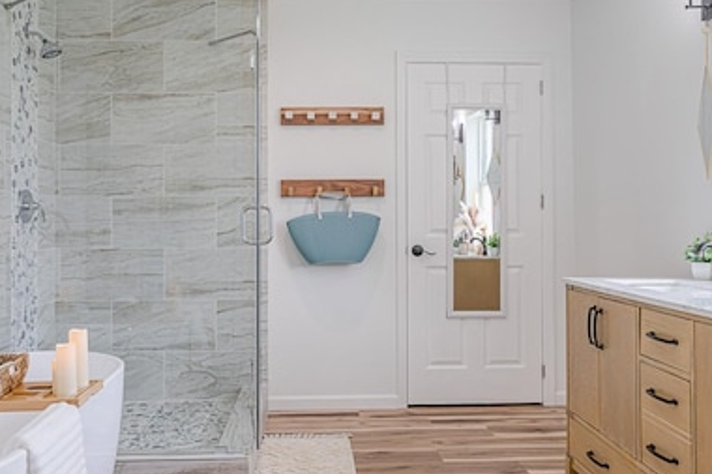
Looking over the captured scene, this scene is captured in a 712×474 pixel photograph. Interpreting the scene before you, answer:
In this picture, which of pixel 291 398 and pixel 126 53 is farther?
pixel 291 398

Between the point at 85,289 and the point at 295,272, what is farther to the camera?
the point at 295,272

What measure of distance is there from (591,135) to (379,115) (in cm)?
122

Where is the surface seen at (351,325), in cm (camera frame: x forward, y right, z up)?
(427, -3, -53)

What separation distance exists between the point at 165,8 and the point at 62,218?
119cm

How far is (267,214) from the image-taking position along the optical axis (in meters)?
3.85

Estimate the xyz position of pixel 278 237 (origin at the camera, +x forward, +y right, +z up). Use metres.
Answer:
(4.20, -0.47, 0.00)

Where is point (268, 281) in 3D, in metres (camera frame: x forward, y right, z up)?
(4.22, -0.53, -0.27)

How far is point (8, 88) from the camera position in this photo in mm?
3312

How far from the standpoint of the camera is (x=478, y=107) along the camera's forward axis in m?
4.31

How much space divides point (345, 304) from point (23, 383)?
2.28 metres

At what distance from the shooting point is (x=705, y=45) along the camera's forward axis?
287 centimetres

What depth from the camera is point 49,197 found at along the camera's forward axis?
11.7 ft

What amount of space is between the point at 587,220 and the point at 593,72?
2.78ft

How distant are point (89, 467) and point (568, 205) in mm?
3222

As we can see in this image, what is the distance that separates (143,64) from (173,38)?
8.0 inches

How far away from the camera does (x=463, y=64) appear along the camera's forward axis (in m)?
4.29

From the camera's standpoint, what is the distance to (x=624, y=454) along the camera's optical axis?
254 cm

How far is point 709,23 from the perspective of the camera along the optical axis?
2.85 meters

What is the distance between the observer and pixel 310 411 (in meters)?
4.24

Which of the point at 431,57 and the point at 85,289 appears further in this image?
the point at 431,57
